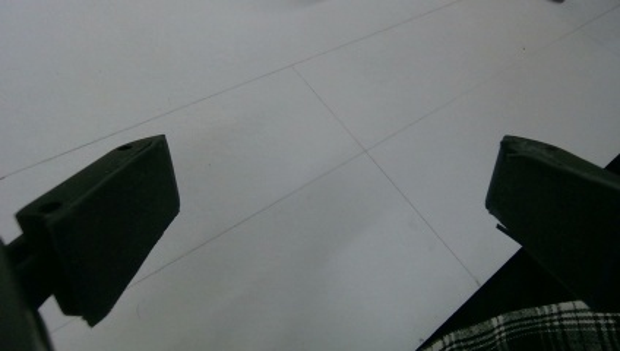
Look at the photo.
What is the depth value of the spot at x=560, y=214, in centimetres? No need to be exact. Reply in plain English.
I'd say 6 centimeters.

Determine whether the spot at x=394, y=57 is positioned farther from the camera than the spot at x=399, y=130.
Yes.

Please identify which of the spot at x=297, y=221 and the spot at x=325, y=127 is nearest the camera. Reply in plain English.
The spot at x=297, y=221 is nearer.

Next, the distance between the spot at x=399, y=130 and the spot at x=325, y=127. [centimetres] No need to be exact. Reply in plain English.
My estimate is 6 centimeters.

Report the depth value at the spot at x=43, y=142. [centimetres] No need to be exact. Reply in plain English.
Somewhere near 19 centimeters.

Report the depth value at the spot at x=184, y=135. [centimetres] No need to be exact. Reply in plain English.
Estimated at 21 centimeters.

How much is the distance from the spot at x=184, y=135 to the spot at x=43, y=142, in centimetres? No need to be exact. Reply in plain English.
~8 centimeters

